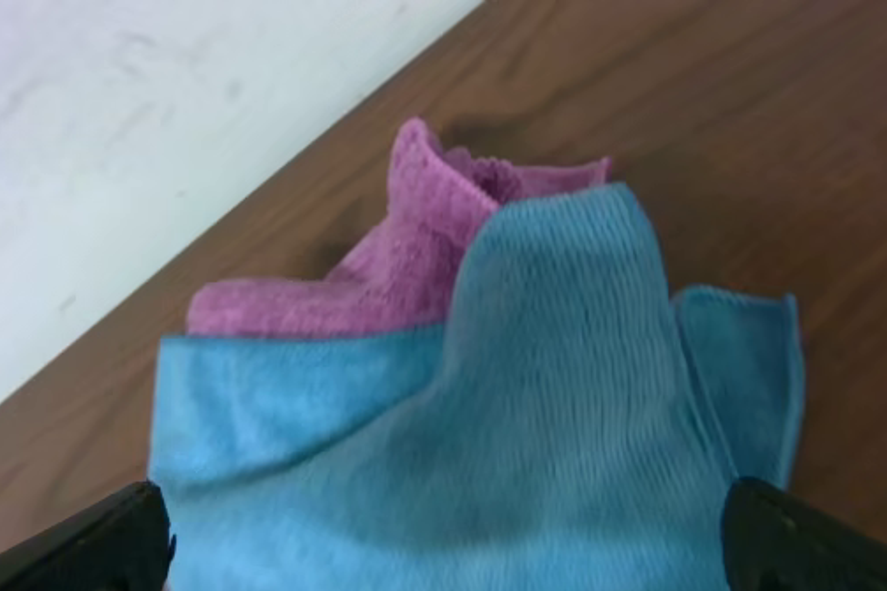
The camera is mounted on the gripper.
Question: Looking down the gripper's axis, how far ahead of the tips is the cloth @ (x=455, y=477)? Tell me briefly.
Answer: 6.2 cm in the pointing direction.

Question: What lateral correction lines the TCP up with the cloth @ (x=455, y=477)? Tell me briefly.
Answer: Roughly 0.5 cm right for the cloth @ (x=455, y=477).

